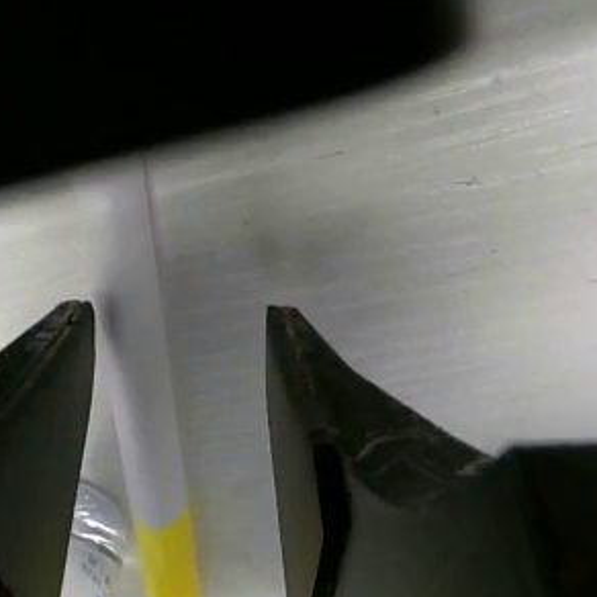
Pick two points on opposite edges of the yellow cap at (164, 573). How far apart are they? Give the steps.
True size: about 1.2 cm
Endpoints: (143, 576), (196, 569)
Size in pixels = sqrt((196 - 143)^2 + (576 - 569)^2) = 53 px
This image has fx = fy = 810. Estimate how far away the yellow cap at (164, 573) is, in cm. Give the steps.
Depth = focal length * true size / size in pixels = 810 * 1.2 / 53 = 18.3 cm
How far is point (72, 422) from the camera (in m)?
0.125
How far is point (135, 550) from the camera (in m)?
0.183
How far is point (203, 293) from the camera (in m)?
0.159
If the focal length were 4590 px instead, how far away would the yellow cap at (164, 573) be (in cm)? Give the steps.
Depth = focal length * true size / size in pixels = 4590 * 1.2 / 53 = 103.9 cm
